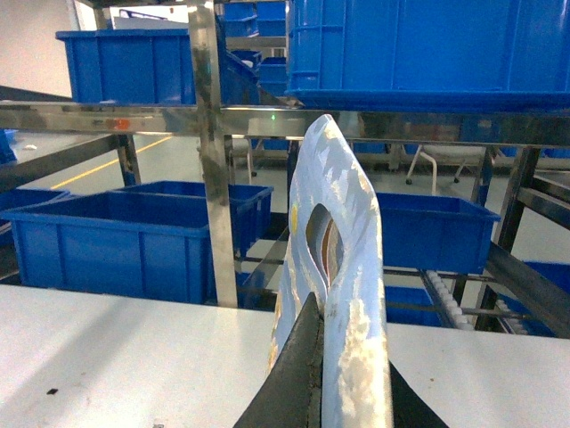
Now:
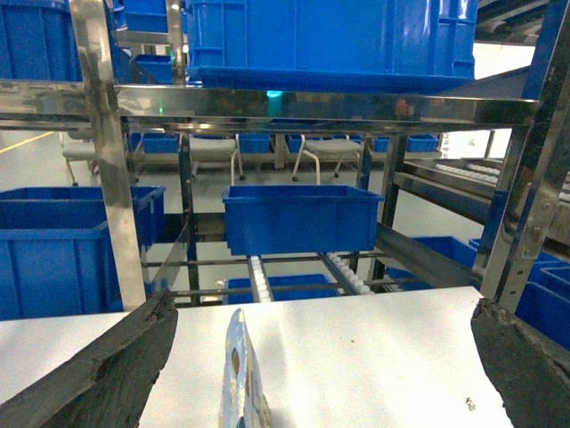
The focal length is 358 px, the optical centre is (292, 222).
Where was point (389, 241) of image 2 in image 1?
[504, 266]
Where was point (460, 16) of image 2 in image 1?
out of view
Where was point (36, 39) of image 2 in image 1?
[173, 62]
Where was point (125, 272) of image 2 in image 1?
[220, 271]
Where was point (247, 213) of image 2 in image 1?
hidden
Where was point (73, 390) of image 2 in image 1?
on the gripper
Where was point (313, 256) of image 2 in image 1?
[411, 271]
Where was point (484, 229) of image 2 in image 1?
out of view
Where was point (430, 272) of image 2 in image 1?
[550, 311]
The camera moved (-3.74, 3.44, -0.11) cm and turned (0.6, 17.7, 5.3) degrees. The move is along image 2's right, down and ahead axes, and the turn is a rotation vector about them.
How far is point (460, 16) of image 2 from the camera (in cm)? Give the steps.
In image 1: out of view, so can't triangulate
Estimated depth ~ 50.6 cm
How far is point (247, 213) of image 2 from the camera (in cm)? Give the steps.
In image 1: hidden, so can't triangulate
Estimated depth ~ 102.0 cm
